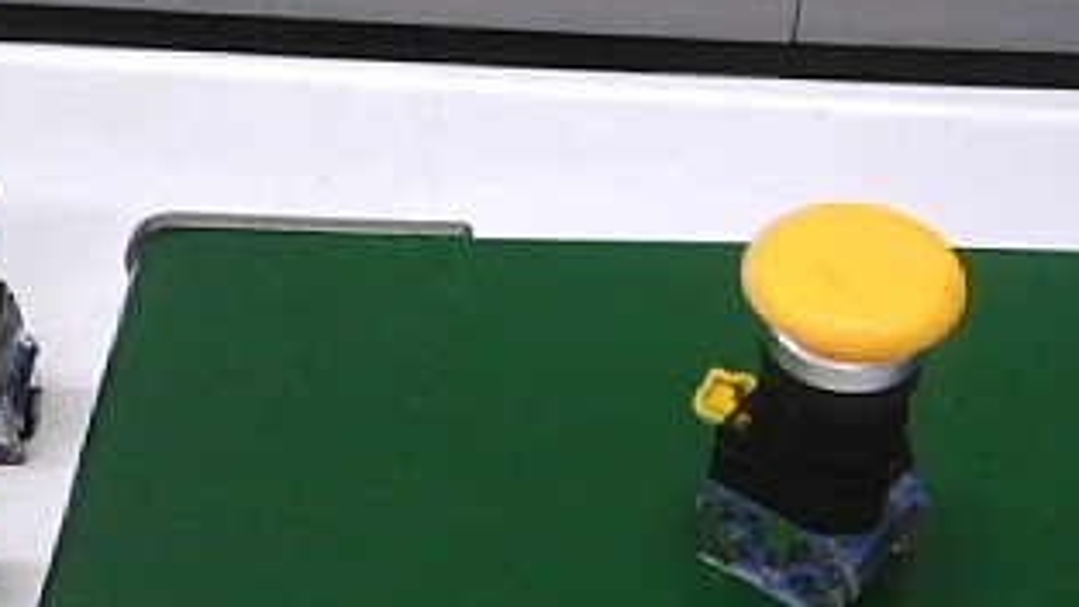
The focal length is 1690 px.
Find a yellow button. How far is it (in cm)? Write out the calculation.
Pixel: (856, 284)
Endpoints: (746, 282), (963, 282)
Apparent size = 963 - 746 = 217 px
True size ≈ 3.7 cm
Depth = focal length × true size / apparent size = 1690 × 3.7 / 217 = 28.8 cm
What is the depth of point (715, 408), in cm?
31.4
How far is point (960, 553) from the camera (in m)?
0.341
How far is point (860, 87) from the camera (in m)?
0.579
